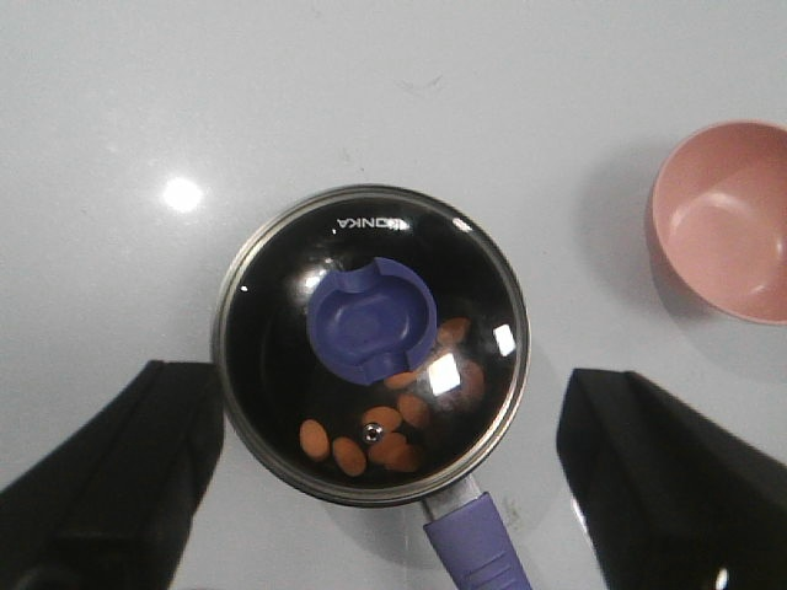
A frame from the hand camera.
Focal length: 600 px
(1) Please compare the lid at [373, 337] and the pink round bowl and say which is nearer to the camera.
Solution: That would be the lid.
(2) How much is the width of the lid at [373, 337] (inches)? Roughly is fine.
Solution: Close to 7 inches.
